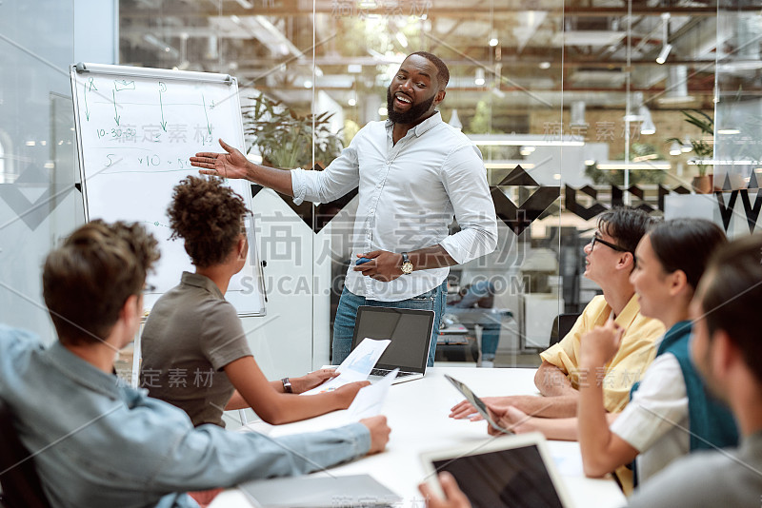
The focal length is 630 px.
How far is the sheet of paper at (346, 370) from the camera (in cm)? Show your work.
Edge pixels: (303, 393), (390, 341)
Actual size ≈ 29.1 cm
Size in pixels = √((390 - 303)² + (393 - 341)²) = 101 px
Depth = focal length × actual size / size in pixels = 630 × 29.1 / 101 = 181.5 cm
